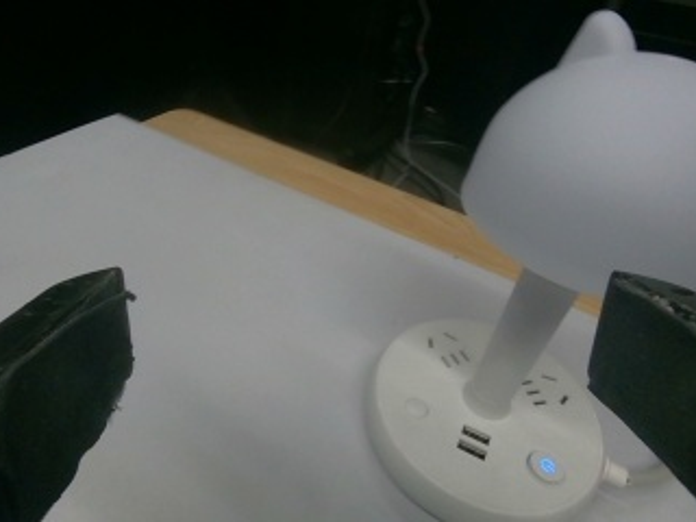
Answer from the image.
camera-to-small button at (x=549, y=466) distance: 0.222 metres
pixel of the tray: not found
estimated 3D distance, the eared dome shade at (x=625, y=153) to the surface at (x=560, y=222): 0.024 metres
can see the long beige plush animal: no
